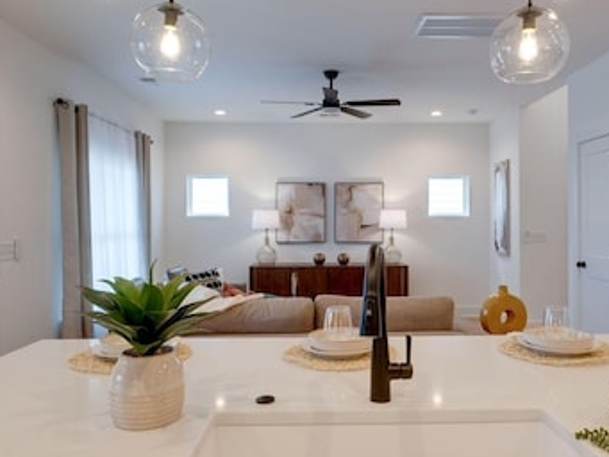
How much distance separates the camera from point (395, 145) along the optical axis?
20.3 feet

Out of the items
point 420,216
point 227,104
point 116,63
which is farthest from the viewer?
point 420,216

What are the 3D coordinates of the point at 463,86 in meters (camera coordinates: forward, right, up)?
(4.40, 1.55, 1.38)

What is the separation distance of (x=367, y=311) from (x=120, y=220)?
419cm

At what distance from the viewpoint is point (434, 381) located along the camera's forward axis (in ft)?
4.17

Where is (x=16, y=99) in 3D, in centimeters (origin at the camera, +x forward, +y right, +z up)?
(334, -197, 90)

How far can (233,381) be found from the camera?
1312mm

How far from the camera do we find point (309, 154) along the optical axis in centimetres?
625

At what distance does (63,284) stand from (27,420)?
9.73 feet

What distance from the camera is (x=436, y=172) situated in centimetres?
619

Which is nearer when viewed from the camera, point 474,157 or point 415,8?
point 415,8

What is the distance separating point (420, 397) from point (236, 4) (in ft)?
8.11

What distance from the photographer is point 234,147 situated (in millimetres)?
6278

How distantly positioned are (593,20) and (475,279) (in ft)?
12.9

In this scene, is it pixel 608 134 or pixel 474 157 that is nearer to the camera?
pixel 608 134

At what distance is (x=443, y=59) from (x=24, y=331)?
3694mm

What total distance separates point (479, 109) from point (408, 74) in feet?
5.73

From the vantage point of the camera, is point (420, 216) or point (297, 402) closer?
point (297, 402)

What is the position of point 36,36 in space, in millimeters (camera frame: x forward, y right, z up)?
(3418, -1889, 1375)

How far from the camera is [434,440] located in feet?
3.53

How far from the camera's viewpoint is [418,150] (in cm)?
618

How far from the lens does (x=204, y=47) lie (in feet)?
5.82

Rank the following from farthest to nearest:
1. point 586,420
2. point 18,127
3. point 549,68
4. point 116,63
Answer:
point 116,63 → point 18,127 → point 549,68 → point 586,420
